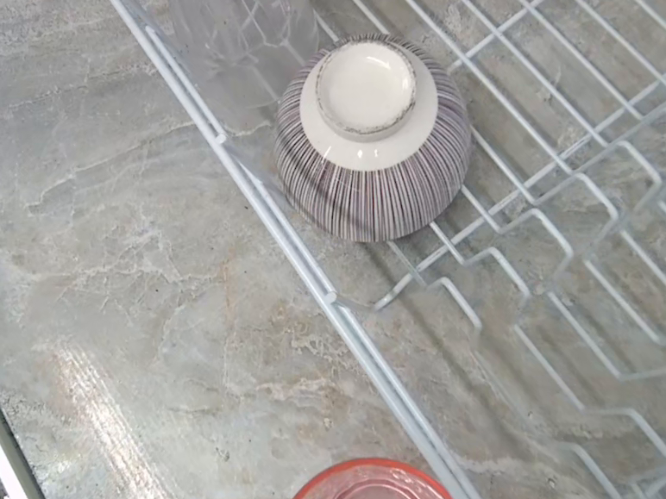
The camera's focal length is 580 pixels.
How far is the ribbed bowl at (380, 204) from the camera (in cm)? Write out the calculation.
Real size ≈ 10.1 cm
Edges: (278, 138), (471, 138)
Size in pixels = 471 - 278 = 193 px
Depth = focal length · real size / size in pixels = 580 · 10.1 / 193 = 30.4 cm
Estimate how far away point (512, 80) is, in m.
0.36
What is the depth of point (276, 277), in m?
0.35
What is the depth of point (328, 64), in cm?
28.5
